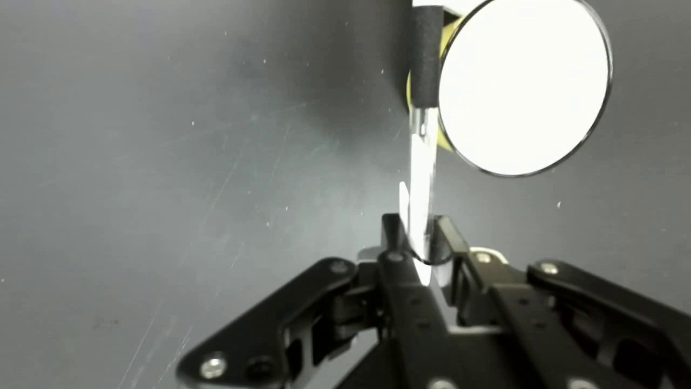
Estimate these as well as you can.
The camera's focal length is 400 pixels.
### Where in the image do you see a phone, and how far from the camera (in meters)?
phone not found

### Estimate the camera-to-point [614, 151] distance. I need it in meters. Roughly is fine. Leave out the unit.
0.32

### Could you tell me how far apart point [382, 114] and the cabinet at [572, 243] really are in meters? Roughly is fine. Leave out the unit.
not found

